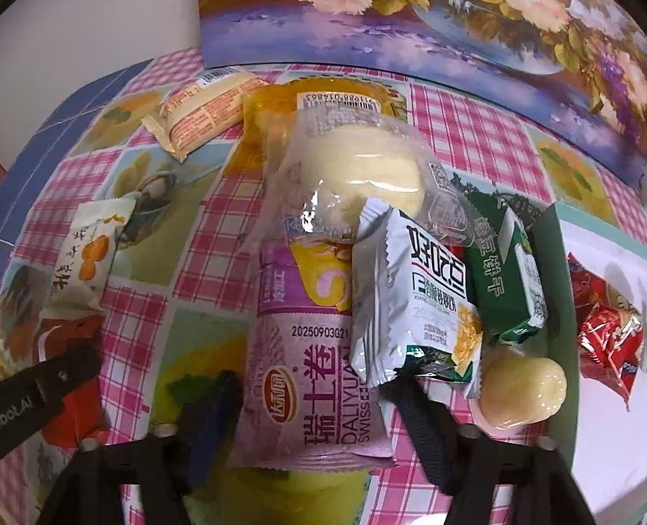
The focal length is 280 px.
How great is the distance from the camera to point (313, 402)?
82 mm

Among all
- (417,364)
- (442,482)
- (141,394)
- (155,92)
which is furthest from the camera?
(155,92)

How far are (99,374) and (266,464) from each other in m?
0.112

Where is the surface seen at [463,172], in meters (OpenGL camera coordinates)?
(0.097, 0.066, -0.174)

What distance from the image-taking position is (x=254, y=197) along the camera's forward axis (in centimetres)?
16.3

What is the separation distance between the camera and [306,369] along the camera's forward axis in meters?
0.086

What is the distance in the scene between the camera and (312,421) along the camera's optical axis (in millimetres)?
79

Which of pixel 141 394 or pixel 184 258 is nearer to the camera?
pixel 141 394

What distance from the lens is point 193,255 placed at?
0.146 m

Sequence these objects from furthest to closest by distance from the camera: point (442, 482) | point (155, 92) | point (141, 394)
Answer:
point (155, 92)
point (141, 394)
point (442, 482)

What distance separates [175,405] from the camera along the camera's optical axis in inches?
4.33

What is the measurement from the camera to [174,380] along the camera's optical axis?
0.380ft

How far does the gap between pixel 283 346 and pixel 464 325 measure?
0.222 ft

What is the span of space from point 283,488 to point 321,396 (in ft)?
0.197

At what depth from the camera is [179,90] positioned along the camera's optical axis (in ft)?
0.524

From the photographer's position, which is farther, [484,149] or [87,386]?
[484,149]

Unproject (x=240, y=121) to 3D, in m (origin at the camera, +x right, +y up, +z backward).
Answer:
(-0.062, 0.112, -0.194)

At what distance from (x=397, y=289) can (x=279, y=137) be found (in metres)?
0.089

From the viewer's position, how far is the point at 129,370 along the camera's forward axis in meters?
0.117

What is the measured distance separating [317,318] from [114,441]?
0.134 meters

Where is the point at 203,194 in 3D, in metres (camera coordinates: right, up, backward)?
(-0.076, 0.045, -0.166)

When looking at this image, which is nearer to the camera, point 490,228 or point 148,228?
point 490,228

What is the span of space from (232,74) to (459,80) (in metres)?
0.217
